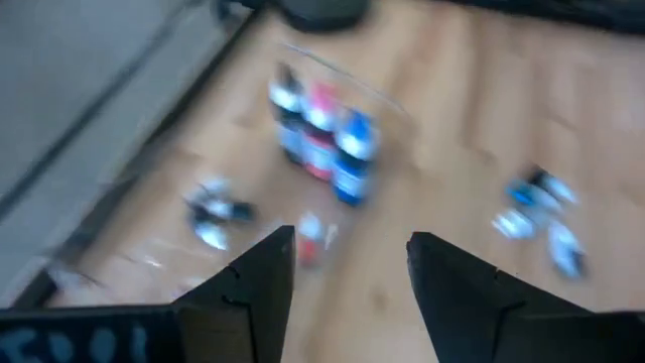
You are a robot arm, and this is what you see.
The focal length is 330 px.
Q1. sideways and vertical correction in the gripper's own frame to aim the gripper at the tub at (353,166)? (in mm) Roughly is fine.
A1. 15 to the right, 30 down

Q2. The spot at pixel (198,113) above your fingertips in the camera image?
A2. yes

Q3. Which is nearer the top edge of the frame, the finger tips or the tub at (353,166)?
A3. the tub at (353,166)

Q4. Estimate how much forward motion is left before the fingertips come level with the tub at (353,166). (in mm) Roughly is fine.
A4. 192

